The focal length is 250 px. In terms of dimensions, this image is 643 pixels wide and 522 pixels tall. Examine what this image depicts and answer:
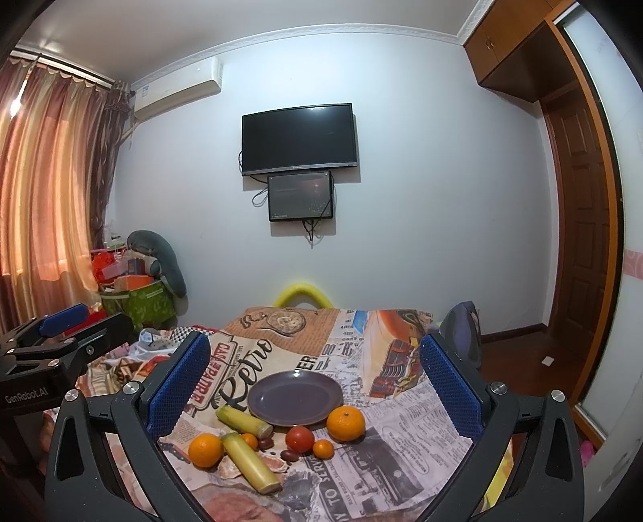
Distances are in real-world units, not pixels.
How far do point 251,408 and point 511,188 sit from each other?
2014 millimetres

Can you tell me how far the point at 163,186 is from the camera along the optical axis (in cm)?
159.6

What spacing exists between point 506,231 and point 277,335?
5.615 feet

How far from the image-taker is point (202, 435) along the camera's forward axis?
0.29 metres

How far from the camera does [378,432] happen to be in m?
0.36

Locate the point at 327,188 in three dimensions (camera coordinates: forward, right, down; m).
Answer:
(1.415, 0.081, -0.456)

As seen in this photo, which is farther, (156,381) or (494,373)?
(494,373)

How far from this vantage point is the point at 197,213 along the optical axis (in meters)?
1.60

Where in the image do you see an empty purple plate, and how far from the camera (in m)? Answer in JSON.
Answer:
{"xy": [295, 398], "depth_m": 0.464}

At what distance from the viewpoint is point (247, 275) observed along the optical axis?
5.358ft

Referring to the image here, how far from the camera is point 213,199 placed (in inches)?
62.03

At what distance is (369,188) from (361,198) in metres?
0.08

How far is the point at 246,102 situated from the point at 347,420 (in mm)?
1872

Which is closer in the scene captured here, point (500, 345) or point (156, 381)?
point (156, 381)

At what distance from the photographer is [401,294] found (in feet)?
5.09

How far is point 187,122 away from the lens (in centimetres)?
150.5

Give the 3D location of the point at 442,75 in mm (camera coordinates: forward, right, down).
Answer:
(1249, 957, -1422)

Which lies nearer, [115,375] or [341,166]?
[115,375]
